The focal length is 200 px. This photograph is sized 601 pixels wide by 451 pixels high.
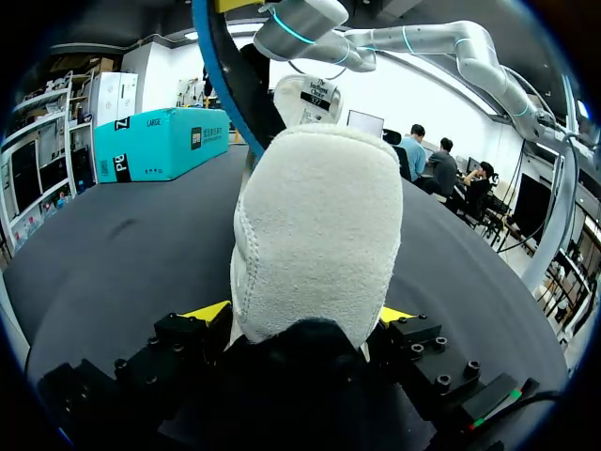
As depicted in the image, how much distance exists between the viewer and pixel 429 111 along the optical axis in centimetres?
254.1

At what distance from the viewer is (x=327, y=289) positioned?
0.062 meters

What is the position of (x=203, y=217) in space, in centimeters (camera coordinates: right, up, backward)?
(-12.3, 1.6, -23.5)

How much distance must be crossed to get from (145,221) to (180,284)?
0.458 feet

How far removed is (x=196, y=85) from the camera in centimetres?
238.1

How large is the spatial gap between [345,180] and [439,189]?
2824 mm

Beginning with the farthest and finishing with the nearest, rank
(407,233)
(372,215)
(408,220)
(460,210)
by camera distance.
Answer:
(460,210) → (408,220) → (407,233) → (372,215)

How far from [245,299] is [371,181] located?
59mm

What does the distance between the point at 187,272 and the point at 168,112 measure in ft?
1.074

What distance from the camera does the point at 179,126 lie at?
323mm

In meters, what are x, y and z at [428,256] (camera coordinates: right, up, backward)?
(0.169, -0.034, -0.217)

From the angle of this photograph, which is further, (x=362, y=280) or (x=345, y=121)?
(x=345, y=121)

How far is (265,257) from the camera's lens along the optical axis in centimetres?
6.3

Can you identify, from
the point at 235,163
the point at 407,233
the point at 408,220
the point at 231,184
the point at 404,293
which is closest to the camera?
the point at 404,293

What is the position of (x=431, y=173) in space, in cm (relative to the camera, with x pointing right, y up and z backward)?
(182.6, 78.2, -220.3)

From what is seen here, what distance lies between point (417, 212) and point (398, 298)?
265mm

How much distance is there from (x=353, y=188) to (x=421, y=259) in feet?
0.675

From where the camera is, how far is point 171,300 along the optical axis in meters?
0.123

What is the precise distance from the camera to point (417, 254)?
0.218 metres

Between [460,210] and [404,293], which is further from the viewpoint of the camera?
[460,210]

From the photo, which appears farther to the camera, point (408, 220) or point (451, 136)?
point (451, 136)

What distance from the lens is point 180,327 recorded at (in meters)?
0.062

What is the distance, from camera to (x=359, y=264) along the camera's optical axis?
6.1cm
